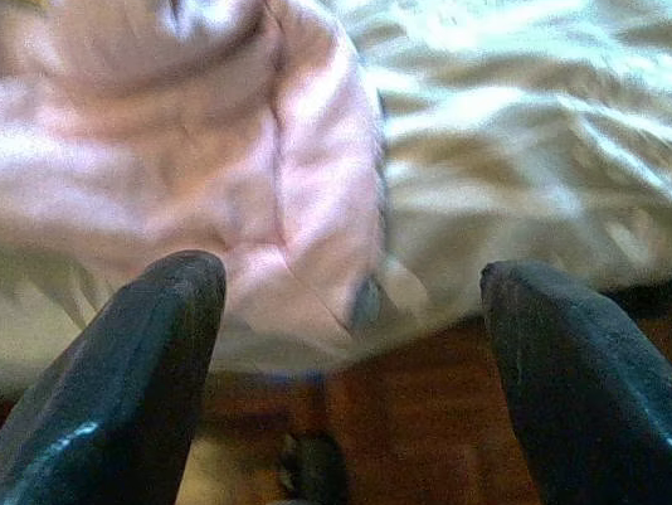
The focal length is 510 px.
1. Report the depth value at the spot at pixel x=176, y=189. (in inches)
8.0 inches or so.
2. How far back from the lens is the spot at pixel x=548, y=364? (in inches)
Around 3.0 inches.
3. From the camera, how far is the spot at pixel x=527, y=120? (in inches)
Estimated at 8.8 inches.
4. Quick sanity check: the spot at pixel x=193, y=227 more than 20 inches out from the camera? (yes/no)
no
5. How distant is the spot at pixel x=509, y=375 from the spot at pixel x=193, y=227? (in inches)
Around 5.9 inches, point to point.
6. Which is closest to the camera between the spot at pixel x=509, y=375 and the spot at pixel x=350, y=305?
The spot at pixel x=509, y=375 is nearer the lens.
7. For this image, determine the depth of the spot at pixel x=605, y=234. (in inches)
Maybe 9.2 inches.
